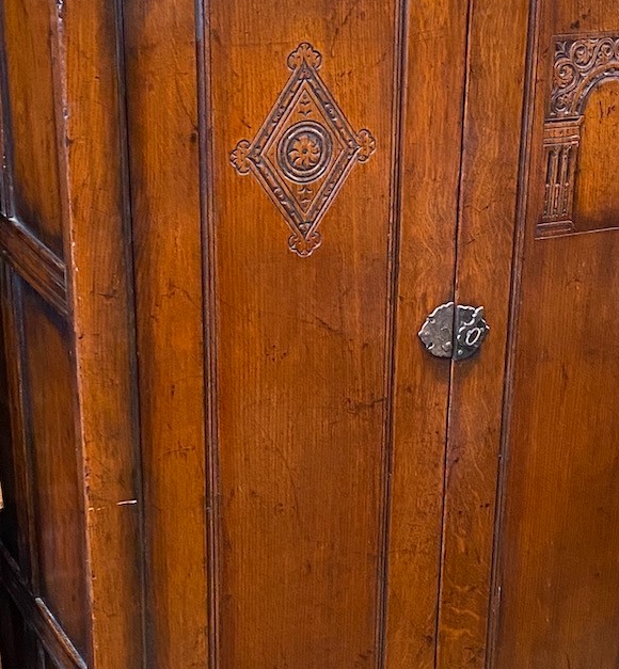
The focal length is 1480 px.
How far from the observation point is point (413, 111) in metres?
1.76

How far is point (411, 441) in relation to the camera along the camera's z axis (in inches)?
75.7

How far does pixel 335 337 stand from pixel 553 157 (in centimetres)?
36

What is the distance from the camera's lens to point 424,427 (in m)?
1.92

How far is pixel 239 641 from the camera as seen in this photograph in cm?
193

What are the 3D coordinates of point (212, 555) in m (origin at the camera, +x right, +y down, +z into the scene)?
(-0.12, 0.28, 1.87)

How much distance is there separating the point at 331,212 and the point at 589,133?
14.3 inches

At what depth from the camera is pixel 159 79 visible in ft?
5.34

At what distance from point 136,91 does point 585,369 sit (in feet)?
2.42

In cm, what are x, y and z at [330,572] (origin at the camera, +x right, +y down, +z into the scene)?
(3, 31, 195)

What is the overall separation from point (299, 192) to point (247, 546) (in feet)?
1.52

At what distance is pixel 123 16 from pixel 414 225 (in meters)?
0.44

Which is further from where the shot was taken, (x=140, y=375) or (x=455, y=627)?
(x=455, y=627)

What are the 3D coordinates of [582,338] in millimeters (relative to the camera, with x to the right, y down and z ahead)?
(368, 6, 1971)

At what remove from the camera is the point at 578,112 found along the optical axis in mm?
1847

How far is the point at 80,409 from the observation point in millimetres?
1723

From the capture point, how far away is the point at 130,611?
183 cm

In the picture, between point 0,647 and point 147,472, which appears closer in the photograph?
point 147,472

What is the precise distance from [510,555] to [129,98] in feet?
2.80

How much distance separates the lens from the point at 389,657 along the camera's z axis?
80.2 inches
